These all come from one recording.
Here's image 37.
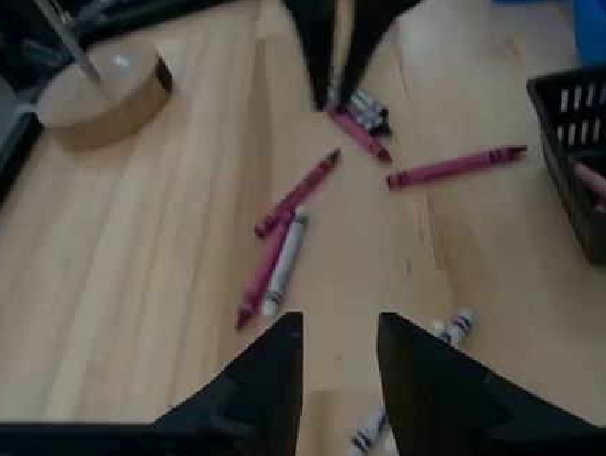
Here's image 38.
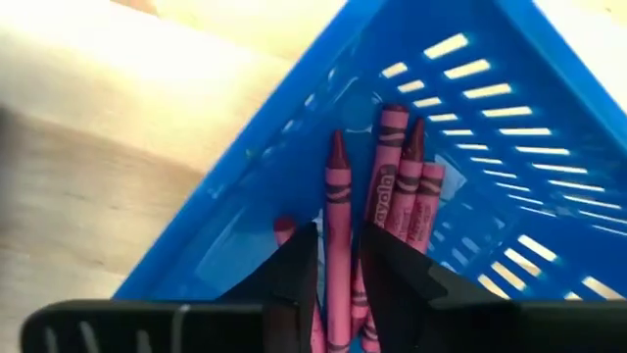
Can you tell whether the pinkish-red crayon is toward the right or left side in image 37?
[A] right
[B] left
A
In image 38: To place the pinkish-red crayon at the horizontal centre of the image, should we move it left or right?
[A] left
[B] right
A
